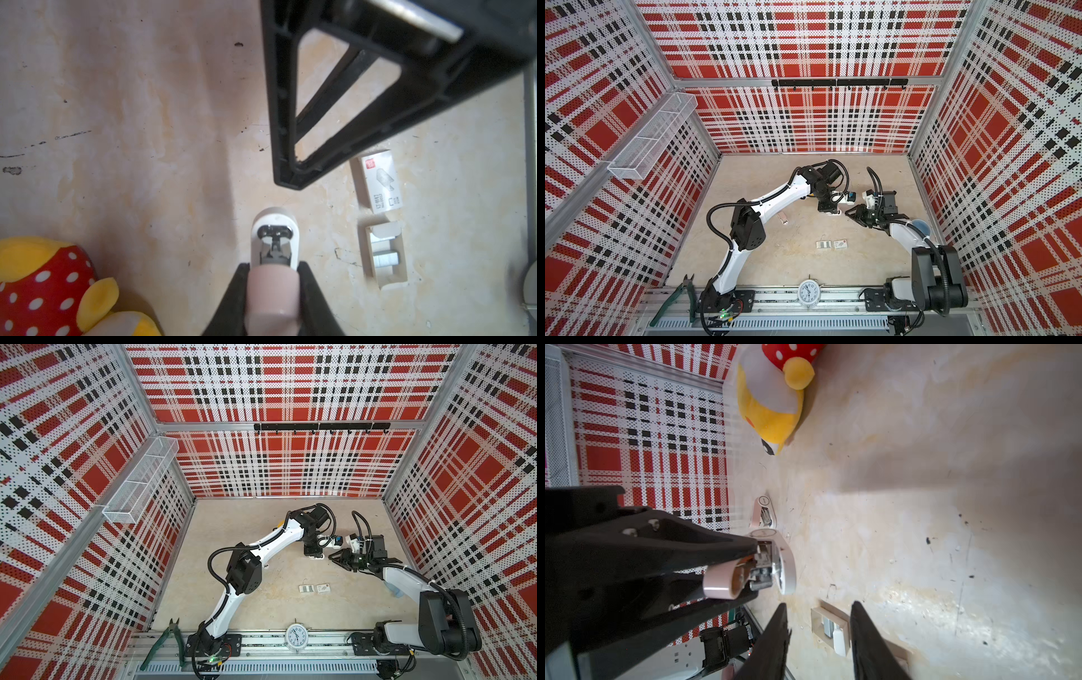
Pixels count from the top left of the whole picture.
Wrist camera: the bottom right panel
In the tool frame, the stapler at pixel (722, 581)'s up/down displacement from the approach line is 7 mm up.
For the fingertips to be even with the stapler at pixel (722, 581), the arm must advance 15 mm.
Along the gripper's pointing direction, the yellow-and-red plush toy at pixel (775, 402) lies ahead of the fingertips by 191 mm.
To line the gripper up with the stapler at pixel (722, 581), it needs to move 51 mm left.
I need to move sideways to line up with the yellow-and-red plush toy at pixel (775, 402), and the move is 47 mm left.
